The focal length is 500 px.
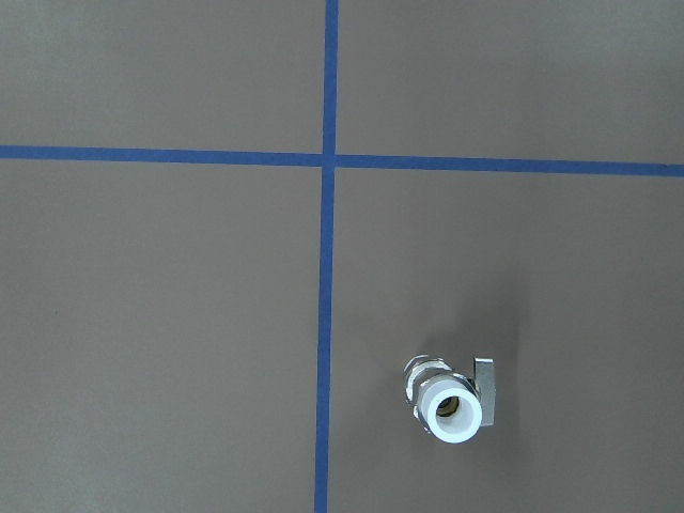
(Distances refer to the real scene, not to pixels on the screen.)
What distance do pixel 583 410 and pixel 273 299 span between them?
262 mm

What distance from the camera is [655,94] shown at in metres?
0.39

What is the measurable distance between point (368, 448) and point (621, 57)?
1.211ft

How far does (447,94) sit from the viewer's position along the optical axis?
0.39 metres

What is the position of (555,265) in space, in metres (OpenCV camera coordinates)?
(0.169, 0.006, 0.393)

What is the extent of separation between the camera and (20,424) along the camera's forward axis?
0.39m

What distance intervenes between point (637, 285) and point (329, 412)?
0.27m

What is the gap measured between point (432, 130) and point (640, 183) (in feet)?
0.56

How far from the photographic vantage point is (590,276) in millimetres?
394

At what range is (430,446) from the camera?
393 mm

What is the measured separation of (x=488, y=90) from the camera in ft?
1.28

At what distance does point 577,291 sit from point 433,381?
162mm

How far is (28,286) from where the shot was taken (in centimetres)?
38.4

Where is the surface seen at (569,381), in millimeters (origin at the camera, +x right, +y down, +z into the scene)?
(181, 98, 395)

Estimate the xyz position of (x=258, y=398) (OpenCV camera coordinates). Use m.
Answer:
(-0.066, 0.110, 0.389)

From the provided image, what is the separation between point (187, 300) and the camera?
38.7 centimetres

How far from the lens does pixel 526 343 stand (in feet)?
1.29

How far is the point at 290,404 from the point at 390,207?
0.17 metres
